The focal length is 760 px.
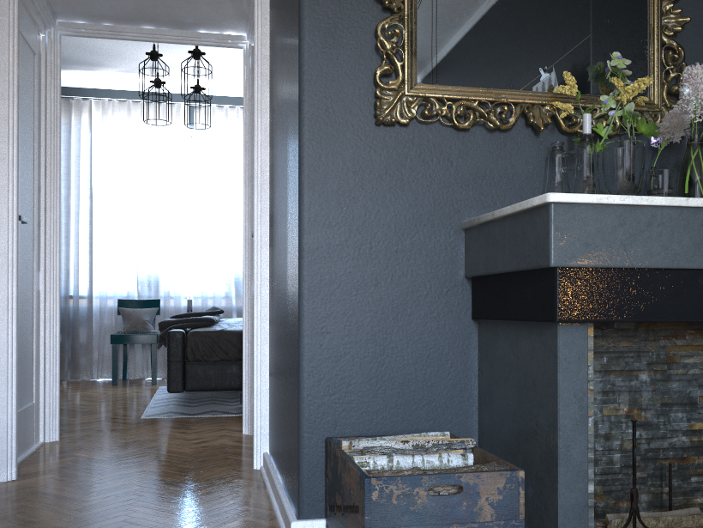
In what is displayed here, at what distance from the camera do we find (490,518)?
67.5 inches

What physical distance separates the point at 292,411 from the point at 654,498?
1195 millimetres

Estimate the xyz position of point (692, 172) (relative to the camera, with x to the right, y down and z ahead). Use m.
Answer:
(0.98, -0.26, 2.17)

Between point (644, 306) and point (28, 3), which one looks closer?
point (644, 306)

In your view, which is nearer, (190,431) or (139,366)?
(190,431)

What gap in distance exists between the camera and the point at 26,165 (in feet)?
12.3

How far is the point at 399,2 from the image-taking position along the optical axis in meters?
2.33

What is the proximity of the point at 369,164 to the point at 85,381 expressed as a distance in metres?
5.87

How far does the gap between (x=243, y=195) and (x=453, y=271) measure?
2.21 m

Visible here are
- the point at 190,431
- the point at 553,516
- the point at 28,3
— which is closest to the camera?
the point at 553,516

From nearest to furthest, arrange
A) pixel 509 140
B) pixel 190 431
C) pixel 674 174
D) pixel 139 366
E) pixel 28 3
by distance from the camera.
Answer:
pixel 674 174 < pixel 509 140 < pixel 28 3 < pixel 190 431 < pixel 139 366

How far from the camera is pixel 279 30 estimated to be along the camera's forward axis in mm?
2952

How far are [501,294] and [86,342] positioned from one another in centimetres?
627

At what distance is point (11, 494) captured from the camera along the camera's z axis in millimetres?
2880

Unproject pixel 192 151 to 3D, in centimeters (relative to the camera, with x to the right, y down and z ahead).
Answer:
(-170, -120, 827)

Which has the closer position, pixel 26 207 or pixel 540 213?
pixel 540 213

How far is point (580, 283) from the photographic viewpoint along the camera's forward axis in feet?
5.88

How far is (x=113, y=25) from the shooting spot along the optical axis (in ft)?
13.8

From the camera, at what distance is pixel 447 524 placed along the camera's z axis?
169 cm

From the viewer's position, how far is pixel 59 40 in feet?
13.7

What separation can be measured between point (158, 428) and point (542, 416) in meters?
3.08

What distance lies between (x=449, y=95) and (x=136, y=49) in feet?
17.2

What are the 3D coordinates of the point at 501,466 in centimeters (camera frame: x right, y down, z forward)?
(36, 48, 179)
